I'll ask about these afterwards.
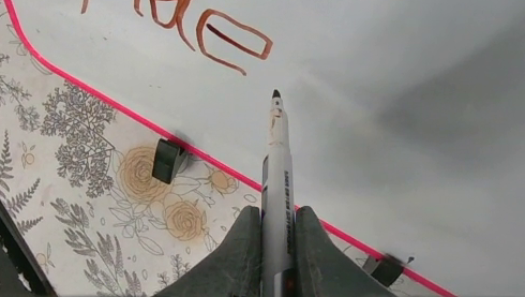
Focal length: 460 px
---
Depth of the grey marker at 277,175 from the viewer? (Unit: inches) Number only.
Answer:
5.7
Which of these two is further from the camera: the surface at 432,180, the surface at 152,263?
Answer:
surface at 152,263
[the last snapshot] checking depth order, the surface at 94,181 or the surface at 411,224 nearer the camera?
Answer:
surface at 411,224
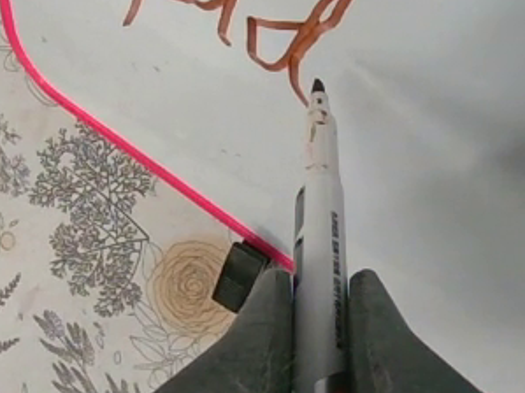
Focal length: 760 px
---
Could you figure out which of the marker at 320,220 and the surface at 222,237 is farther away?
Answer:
surface at 222,237
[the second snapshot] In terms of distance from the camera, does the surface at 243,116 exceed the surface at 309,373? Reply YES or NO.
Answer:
YES
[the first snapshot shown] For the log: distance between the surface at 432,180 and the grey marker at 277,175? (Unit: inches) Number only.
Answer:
3.8
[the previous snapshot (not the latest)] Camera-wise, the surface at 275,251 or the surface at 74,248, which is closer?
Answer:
surface at 275,251
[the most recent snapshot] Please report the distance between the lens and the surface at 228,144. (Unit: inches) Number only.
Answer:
10.0
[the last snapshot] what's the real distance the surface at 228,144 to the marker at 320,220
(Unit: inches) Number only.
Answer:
4.3
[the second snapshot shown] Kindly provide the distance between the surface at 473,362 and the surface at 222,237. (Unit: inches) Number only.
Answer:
4.4
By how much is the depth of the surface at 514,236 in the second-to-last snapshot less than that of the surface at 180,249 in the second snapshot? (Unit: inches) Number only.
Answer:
4.3
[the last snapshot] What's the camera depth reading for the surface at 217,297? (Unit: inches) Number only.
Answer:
11.3
